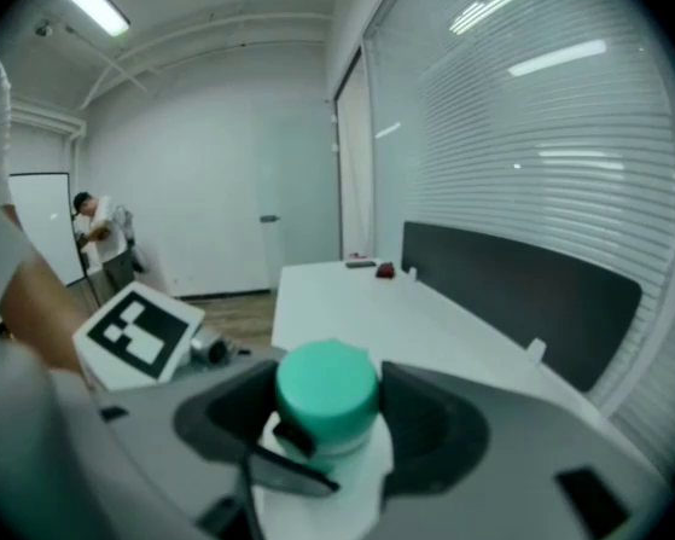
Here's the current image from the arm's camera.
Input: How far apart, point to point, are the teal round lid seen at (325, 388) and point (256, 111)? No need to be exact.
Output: Around 101 inches.
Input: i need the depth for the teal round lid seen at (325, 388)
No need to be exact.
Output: I'd say 3 inches.
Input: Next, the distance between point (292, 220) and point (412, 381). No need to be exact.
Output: Estimated: 85 inches.
